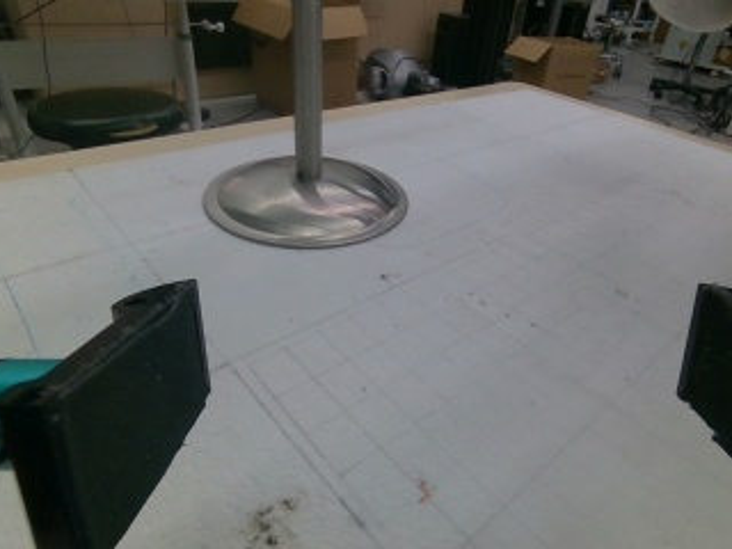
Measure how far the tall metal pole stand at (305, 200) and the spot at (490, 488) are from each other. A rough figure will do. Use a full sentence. The tall metal pole stand at (305, 200) and the spot at (490, 488) sit about 236 mm from each other.
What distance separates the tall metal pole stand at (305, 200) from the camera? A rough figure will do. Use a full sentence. The camera sees the tall metal pole stand at (305, 200) at a depth of 357 mm.
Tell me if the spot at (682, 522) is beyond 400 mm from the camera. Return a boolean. false
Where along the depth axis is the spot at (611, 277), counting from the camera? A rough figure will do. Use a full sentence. The spot at (611, 277) is at a depth of 316 mm.
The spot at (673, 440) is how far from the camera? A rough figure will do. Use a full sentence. The distance from the camera to the spot at (673, 440) is 206 mm.
